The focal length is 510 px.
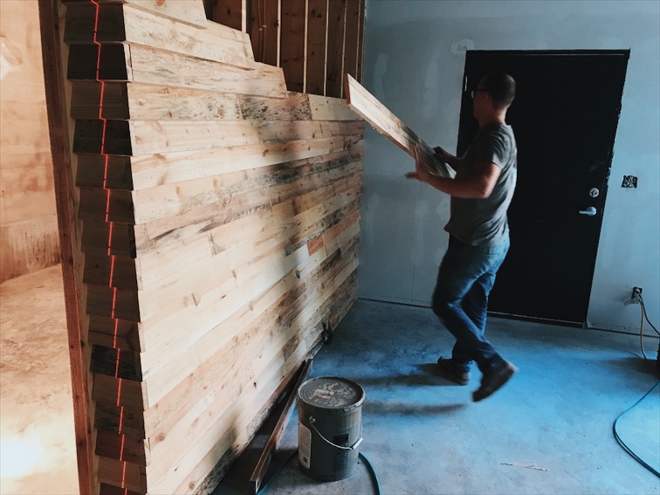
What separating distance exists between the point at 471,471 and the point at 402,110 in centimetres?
283

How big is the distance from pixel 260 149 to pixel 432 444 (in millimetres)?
1700

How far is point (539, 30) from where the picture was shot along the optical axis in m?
3.80

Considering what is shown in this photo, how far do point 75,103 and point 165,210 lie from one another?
1.37 feet

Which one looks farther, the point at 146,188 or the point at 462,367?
the point at 462,367

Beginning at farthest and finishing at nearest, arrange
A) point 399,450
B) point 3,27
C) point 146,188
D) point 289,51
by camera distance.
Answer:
point 3,27
point 289,51
point 399,450
point 146,188

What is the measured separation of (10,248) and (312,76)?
351cm

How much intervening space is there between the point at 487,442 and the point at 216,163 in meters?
1.93

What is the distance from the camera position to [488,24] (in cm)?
389

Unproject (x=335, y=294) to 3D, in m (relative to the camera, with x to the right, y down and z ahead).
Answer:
(0.04, 0.36, 3.89)

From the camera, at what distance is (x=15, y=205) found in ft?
16.3

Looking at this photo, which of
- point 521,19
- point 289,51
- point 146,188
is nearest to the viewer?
point 146,188

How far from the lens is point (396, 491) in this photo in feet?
7.41

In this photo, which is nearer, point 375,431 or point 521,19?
point 375,431

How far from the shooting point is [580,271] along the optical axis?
411cm

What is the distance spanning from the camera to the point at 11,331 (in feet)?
12.6

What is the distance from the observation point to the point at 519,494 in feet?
7.41

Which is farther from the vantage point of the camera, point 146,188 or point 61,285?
point 61,285

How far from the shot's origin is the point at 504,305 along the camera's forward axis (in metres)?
4.32

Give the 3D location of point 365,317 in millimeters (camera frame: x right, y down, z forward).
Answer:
(293, 579, 4234)

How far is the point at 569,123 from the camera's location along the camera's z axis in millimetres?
3881

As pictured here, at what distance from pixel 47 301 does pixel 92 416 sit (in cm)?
314

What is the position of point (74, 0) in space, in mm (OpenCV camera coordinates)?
(-743, -719, 1487)
